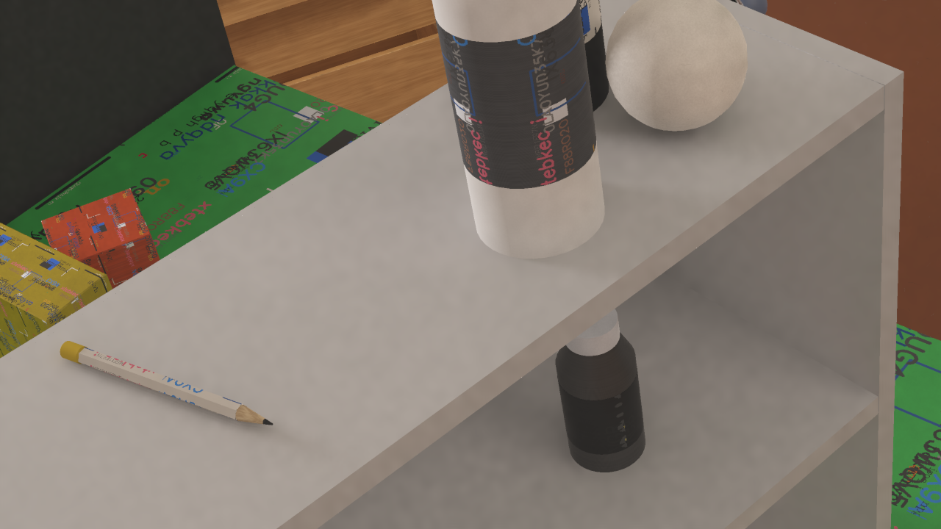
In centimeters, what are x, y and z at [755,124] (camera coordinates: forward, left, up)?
(76.1, -13.6, 6.7)

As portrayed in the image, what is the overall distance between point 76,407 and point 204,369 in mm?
57

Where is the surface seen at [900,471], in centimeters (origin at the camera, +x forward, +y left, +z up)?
(115.7, -31.3, -15.1)

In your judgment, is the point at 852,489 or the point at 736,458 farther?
the point at 852,489

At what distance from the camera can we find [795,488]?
1029mm

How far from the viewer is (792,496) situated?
1037 mm

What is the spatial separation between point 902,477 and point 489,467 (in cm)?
38.9

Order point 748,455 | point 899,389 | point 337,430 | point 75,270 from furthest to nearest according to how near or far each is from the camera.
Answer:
point 899,389, point 75,270, point 748,455, point 337,430

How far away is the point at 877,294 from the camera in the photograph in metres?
0.86

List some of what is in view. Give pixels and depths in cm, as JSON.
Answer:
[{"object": "bottle", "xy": [601, 397], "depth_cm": 85.5}, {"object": "pencil", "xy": [160, 383], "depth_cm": 67.4}]

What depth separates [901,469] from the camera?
45.60 inches

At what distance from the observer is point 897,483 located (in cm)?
114.9

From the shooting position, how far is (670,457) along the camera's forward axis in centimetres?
89.5

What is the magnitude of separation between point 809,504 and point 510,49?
500 mm

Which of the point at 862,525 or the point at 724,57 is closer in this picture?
the point at 724,57

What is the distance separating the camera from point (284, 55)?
2.62 metres

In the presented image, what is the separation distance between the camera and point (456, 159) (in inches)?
30.54

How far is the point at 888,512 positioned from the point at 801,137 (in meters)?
0.33
